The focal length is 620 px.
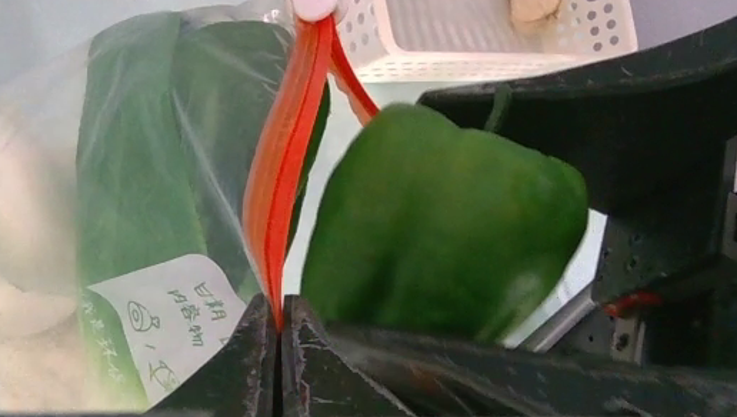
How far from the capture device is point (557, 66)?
0.55 metres

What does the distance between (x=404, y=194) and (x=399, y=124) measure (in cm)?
2.1

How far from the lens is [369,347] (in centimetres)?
15.7

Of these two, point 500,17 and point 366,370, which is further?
point 500,17

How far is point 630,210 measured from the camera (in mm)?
216

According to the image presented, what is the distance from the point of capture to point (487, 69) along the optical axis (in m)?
0.51

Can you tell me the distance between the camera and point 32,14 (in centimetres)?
34.5

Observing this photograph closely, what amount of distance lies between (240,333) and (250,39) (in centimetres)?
9.9

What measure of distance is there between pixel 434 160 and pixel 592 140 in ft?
0.20

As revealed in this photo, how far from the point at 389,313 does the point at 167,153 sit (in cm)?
7.6

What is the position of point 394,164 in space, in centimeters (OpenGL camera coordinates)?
(0.6, 1.2, -17.0)

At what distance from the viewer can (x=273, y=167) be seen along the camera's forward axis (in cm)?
15.3

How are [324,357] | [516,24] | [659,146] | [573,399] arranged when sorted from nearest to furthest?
[324,357]
[573,399]
[659,146]
[516,24]

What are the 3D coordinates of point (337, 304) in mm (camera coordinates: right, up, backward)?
(-9, -27, -172)

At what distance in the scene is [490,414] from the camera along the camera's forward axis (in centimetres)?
14.2

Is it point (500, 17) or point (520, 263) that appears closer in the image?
point (520, 263)

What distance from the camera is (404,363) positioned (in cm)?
15.3

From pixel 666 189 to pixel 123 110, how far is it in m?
0.17

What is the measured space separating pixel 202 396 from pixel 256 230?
0.07 meters

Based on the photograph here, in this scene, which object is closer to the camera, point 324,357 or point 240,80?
point 324,357

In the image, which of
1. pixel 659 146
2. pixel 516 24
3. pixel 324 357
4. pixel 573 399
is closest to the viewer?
pixel 324 357

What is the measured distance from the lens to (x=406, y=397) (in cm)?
15.7

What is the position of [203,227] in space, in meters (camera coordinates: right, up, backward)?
(-0.046, -0.005, -0.165)
